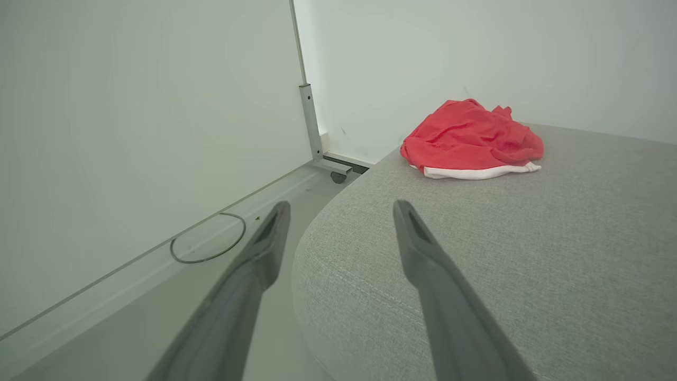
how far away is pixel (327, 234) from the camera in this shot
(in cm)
~33.4 centimeters
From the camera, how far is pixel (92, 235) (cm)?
~61.3 centimeters
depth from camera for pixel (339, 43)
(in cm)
~85.1 centimeters
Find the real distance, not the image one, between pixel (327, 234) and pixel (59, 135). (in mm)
~641 millimeters
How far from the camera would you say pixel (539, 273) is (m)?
~0.226 meters
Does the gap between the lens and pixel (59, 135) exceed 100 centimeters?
nope
